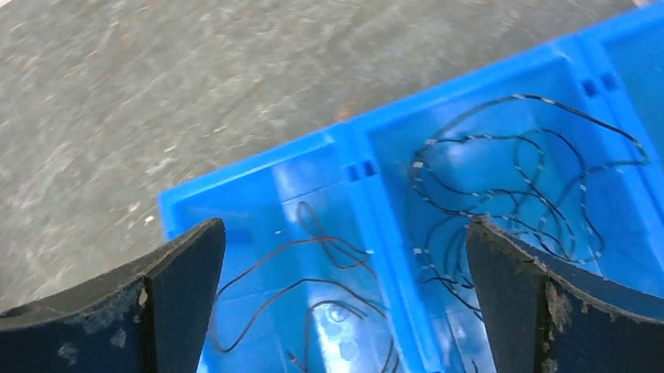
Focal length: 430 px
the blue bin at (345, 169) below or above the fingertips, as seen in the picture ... above
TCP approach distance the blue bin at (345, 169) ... 0.103m
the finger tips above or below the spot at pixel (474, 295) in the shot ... above
